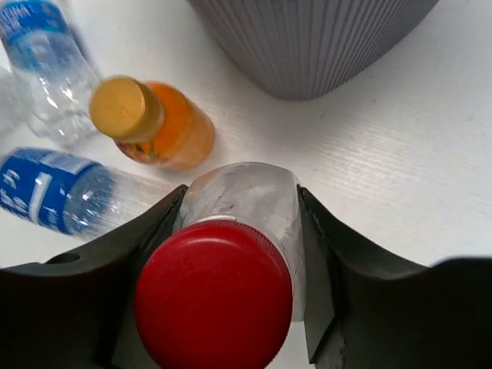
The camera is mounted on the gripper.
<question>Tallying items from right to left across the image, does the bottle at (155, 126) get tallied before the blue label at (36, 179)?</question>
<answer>Yes.</answer>
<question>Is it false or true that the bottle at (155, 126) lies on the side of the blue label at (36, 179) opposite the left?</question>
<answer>True.</answer>
